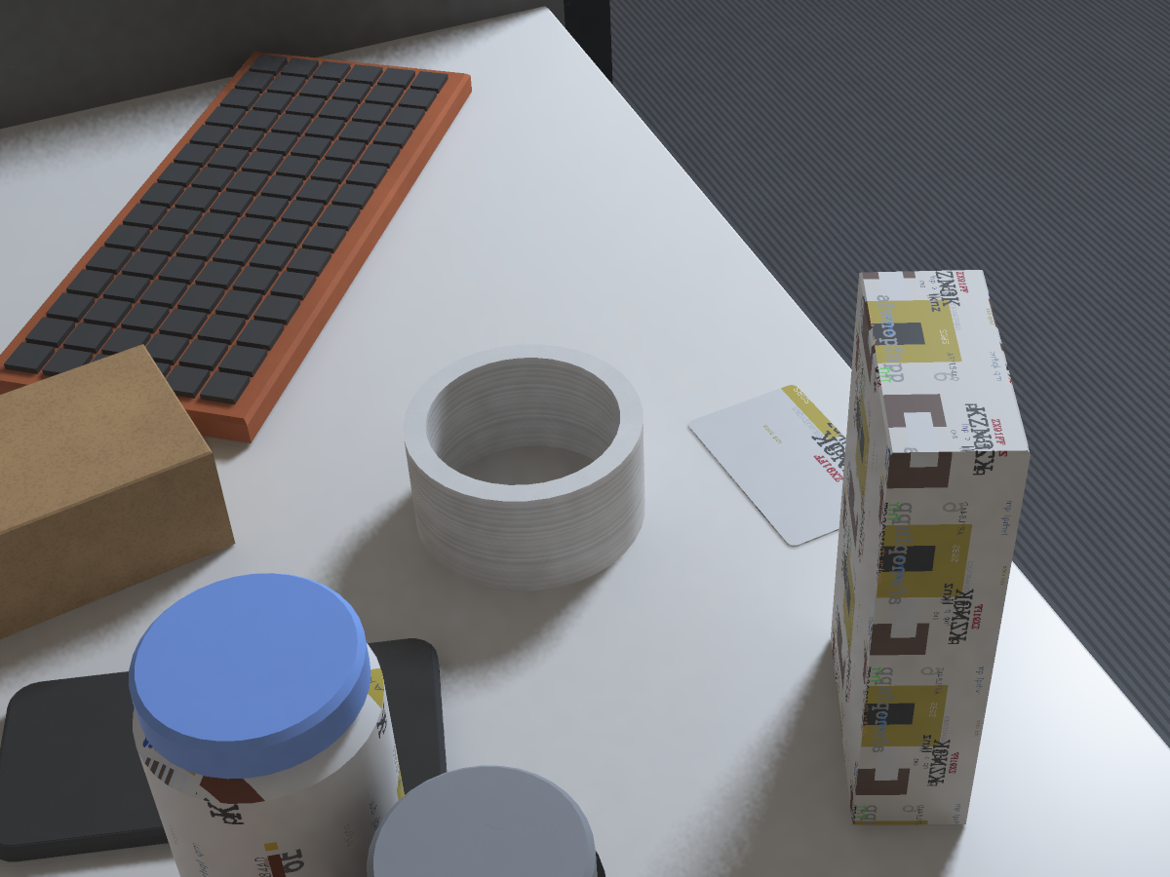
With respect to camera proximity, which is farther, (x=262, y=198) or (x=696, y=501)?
(x=262, y=198)

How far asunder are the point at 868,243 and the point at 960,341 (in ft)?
5.745

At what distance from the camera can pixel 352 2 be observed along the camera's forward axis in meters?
0.977

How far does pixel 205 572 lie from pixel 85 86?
15.19 inches

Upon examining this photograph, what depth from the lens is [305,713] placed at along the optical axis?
17.58 inches

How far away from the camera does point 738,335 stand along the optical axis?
77.9cm

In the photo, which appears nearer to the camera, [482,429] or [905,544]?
[905,544]

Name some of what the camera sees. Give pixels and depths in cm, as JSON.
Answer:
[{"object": "keyboard", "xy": [247, 235], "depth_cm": 82.6}, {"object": "box", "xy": [922, 542], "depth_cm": 48.7}]

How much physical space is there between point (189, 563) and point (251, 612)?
21.9 cm

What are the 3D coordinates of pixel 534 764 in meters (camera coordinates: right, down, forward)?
(-0.018, 0.114, 0.601)

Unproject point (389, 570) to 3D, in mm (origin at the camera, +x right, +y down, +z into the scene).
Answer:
(-77, 52, 676)

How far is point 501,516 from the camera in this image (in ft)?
2.095

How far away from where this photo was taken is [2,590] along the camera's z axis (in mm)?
643

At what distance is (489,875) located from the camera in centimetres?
44.6

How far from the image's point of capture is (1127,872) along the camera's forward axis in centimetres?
55.8

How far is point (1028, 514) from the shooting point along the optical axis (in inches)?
72.12

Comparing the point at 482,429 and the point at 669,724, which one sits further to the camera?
the point at 482,429

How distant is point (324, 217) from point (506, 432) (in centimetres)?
18.1
